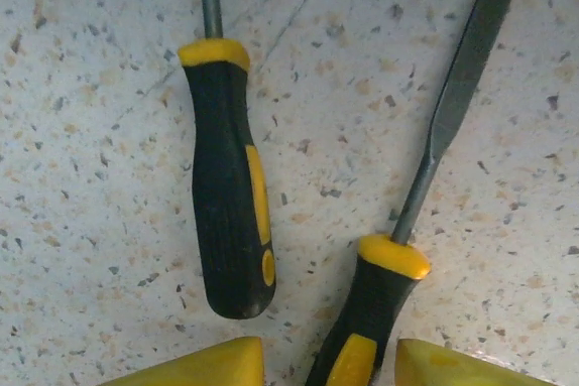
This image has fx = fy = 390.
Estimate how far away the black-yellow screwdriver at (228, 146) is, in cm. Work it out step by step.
Actual size ≈ 1.3 cm
Edges: (195, 150), (254, 143)
Size in the image = √((254 - 195)² + (150 - 143)²) = 59 px
Distance from the camera = focal length × actual size / size in the image = 390 × 1.3 / 59 = 8.6 cm
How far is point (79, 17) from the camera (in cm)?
9.5
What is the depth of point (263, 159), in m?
0.097
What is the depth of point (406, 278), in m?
0.088
